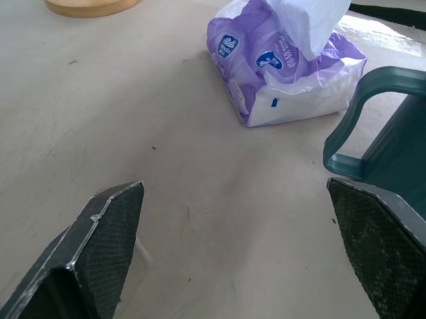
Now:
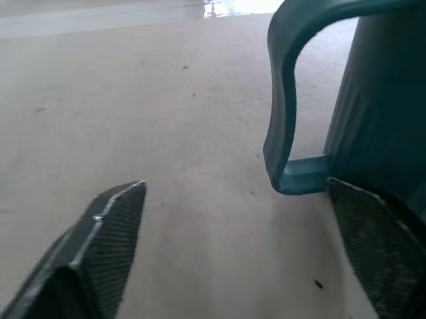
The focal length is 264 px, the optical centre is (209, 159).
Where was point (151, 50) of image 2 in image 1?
hidden
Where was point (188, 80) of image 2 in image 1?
hidden
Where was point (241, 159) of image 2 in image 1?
[313, 141]
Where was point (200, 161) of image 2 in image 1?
[286, 132]
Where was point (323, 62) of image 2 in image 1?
[396, 100]
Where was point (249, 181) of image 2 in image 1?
[313, 155]
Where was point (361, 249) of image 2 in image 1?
on the gripper
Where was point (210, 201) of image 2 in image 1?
[285, 156]
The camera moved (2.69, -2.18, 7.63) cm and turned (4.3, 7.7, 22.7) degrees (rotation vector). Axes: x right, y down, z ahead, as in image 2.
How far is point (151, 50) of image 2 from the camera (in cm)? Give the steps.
Match in image 1: hidden, so can't triangulate
Estimated depth ≈ 21.0 cm
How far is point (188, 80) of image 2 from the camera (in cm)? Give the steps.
Match in image 1: hidden, so can't triangulate
Estimated depth ≈ 17.6 cm
